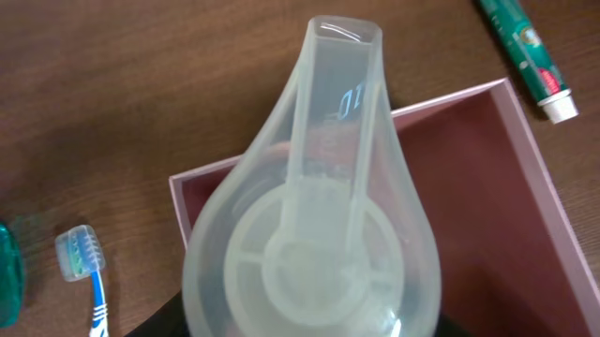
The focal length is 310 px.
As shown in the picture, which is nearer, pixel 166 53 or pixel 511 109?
pixel 511 109

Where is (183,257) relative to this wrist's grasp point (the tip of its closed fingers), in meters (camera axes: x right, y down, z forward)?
(-0.091, 0.036, 0.142)

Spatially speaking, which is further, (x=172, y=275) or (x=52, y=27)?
(x=52, y=27)

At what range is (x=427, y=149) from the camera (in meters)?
0.257

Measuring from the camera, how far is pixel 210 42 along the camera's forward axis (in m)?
0.263

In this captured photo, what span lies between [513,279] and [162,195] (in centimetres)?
26.7

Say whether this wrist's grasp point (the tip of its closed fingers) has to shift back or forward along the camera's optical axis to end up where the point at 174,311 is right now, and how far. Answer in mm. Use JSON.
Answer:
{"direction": "back", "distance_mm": 31}

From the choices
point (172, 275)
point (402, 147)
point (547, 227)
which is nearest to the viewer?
point (547, 227)

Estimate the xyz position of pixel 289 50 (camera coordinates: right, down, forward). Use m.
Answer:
(-0.010, -0.104, 0.265)

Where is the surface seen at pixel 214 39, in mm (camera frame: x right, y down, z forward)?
(-75, -113, 264)

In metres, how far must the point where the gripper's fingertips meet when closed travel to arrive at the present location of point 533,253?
0.170

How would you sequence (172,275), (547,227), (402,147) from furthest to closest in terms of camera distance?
(402,147), (172,275), (547,227)

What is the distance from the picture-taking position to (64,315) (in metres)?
0.227

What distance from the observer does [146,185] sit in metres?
0.243

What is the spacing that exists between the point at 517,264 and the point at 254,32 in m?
0.269

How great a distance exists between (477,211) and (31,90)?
1.214ft

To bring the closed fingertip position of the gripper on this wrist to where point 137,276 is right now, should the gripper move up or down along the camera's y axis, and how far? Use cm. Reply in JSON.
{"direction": "down", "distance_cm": 4.9}

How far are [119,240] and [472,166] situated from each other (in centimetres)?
27.2

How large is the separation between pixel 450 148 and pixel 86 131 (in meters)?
0.295

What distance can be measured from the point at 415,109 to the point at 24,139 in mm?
298

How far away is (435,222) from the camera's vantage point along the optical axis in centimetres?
25.0

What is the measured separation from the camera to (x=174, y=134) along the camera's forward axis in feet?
0.819

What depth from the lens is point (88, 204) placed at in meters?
0.239

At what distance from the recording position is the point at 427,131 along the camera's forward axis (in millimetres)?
254

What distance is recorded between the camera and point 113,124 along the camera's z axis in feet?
0.815

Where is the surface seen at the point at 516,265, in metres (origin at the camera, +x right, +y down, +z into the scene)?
(0.145, 0.065, 0.202)

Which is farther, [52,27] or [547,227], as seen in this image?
[52,27]
